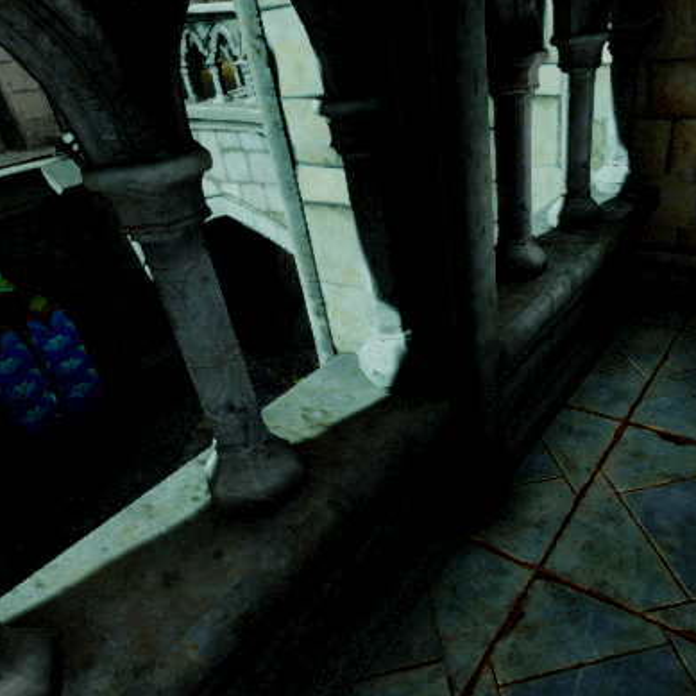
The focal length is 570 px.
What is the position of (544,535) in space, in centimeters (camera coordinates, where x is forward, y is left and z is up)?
(296, -108, -102)

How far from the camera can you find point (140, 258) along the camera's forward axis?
1230 cm

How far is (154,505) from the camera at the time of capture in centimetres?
234

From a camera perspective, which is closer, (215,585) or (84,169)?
(84,169)

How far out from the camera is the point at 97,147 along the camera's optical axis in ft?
5.22

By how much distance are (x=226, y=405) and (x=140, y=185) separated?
0.76 m

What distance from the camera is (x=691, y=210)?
4.64 meters

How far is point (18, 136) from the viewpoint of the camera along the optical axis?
1281cm

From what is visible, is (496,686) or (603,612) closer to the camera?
(496,686)

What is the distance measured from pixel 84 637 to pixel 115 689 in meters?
0.24

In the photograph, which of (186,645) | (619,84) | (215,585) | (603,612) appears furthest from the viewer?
(619,84)

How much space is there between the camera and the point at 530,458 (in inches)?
137

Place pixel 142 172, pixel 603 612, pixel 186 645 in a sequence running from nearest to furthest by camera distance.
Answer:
pixel 142 172, pixel 186 645, pixel 603 612

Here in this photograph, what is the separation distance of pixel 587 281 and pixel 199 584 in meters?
3.19

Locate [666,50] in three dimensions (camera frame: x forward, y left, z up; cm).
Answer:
(427, -251, 233)

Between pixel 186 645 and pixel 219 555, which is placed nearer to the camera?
pixel 186 645

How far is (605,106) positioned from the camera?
4.75 meters

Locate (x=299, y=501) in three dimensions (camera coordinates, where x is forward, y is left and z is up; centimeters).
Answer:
(219, 17, -59)

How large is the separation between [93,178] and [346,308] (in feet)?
4.93

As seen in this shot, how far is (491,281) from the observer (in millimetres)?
2584

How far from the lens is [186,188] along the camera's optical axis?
1.69 m

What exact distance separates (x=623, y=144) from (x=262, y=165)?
533cm

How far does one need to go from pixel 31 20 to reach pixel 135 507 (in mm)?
1652
